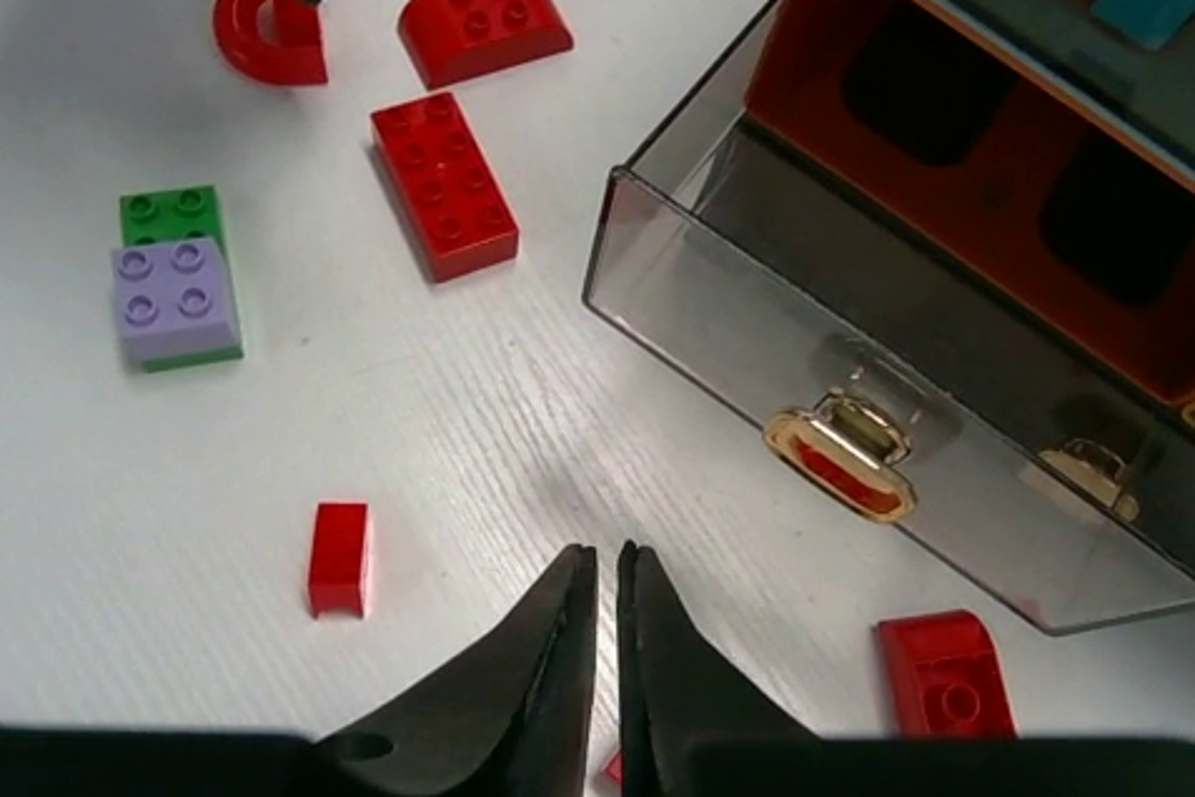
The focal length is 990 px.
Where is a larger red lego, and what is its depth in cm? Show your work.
Pixel: (940, 662)
Opposite edges: (893, 692), (998, 666)
Size in pixels = sqrt((998 - 893)^2 + (692 - 666)^2) = 108 px
Real size ≈ 3.6 cm
Distance = focal length * real size / size in pixels = 990 * 3.6 / 108 = 33.0 cm
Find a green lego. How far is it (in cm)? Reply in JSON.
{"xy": [161, 216], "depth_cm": 33.7}
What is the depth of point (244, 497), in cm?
32.2
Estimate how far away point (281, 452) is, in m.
0.33
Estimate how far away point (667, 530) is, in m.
0.34
